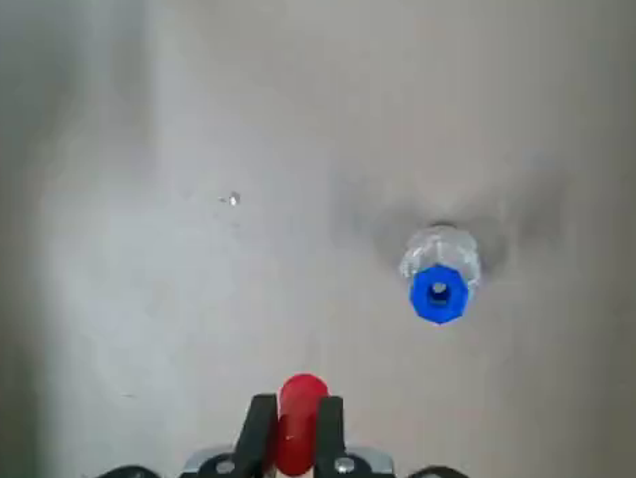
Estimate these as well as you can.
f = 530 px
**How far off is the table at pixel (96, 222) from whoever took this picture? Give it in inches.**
19.4 in

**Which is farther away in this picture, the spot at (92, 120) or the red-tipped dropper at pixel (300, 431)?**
the spot at (92, 120)

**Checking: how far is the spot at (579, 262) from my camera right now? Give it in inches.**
15.4 in

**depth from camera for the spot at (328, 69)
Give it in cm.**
41.3 cm

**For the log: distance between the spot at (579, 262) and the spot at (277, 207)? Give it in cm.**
24.2 cm

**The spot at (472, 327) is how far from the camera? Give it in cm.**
42.0 cm

